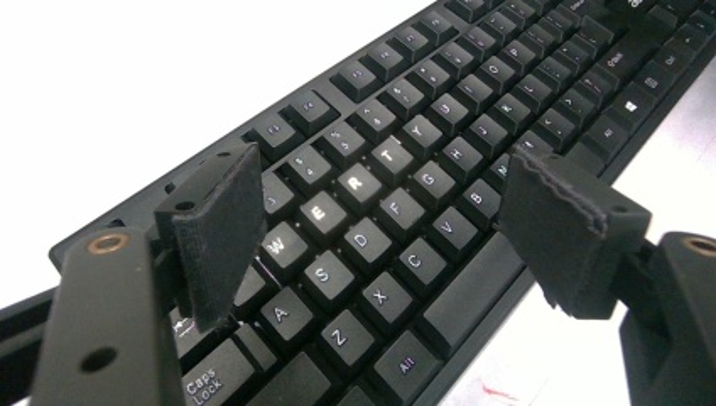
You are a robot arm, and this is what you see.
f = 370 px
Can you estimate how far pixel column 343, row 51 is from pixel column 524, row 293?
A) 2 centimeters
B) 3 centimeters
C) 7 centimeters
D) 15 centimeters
D
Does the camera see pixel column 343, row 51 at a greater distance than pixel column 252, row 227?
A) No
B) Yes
B
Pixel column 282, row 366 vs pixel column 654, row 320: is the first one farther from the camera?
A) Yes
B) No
A
